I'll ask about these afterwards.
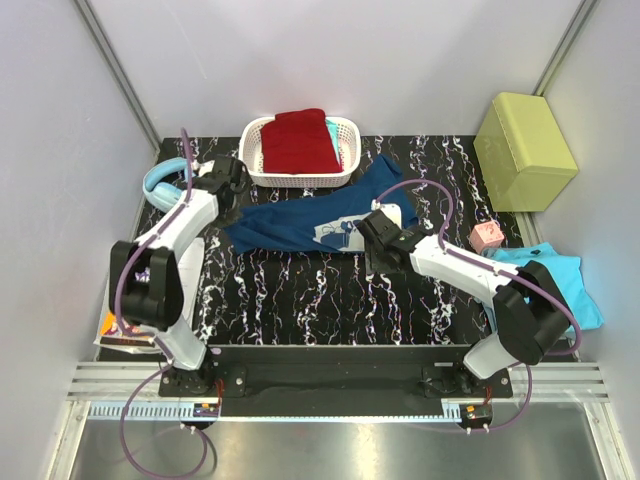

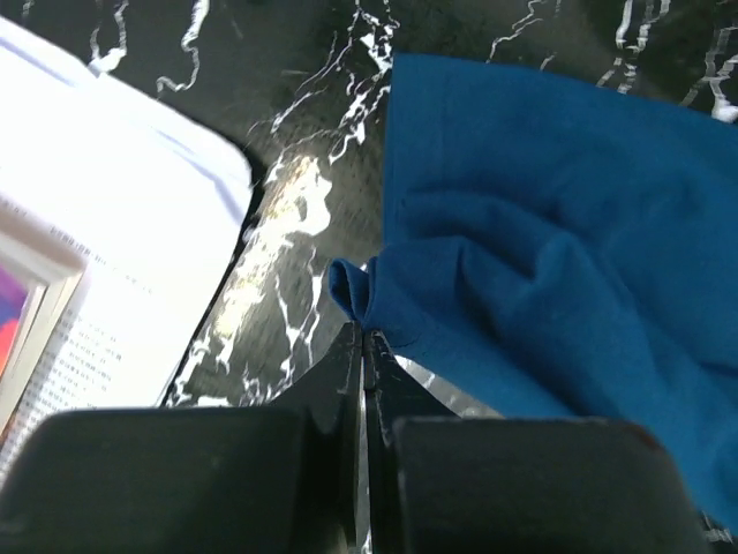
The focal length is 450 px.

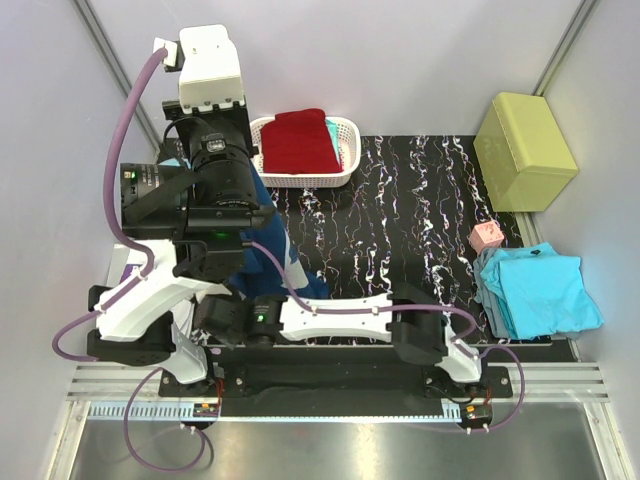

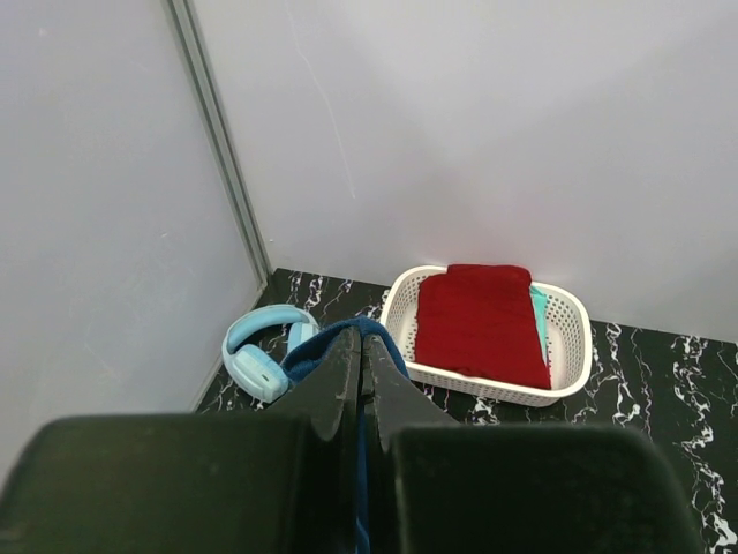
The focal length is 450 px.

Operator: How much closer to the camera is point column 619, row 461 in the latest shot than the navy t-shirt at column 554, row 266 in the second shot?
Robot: 17.8 cm.
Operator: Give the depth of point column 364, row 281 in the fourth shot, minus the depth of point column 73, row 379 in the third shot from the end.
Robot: 72.0 cm.
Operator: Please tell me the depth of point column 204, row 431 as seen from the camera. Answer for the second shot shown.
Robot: Approximately 3.3 cm.
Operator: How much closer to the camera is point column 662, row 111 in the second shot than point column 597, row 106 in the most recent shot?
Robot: 38.6 cm.
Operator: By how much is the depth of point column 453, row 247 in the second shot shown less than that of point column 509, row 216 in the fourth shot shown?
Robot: 55.6 cm.
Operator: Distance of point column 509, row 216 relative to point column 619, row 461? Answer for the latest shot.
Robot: Approximately 77.6 cm.
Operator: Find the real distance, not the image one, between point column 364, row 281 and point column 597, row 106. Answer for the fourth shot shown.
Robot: Approximately 55.8 cm.
